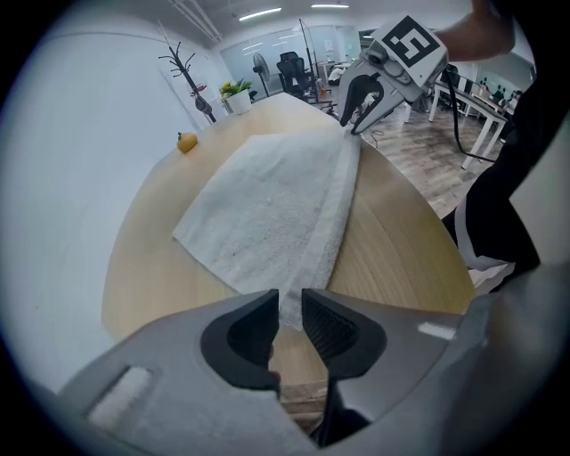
Now determine: pixel (351,222) or pixel (360,168), which is farther from the camera? Format: JSON Answer: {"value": "pixel (360,168)"}
Now determine: pixel (260,137) or pixel (247,304), which is farther from the camera? Format: JSON Answer: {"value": "pixel (260,137)"}
Now determine: pixel (221,125) or pixel (247,248), which is farther from the camera? Format: JSON Answer: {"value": "pixel (221,125)"}
Depth of pixel (189,165) from the viewer in centimetres? Roughly is fine. Format: JSON Answer: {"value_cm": 37}
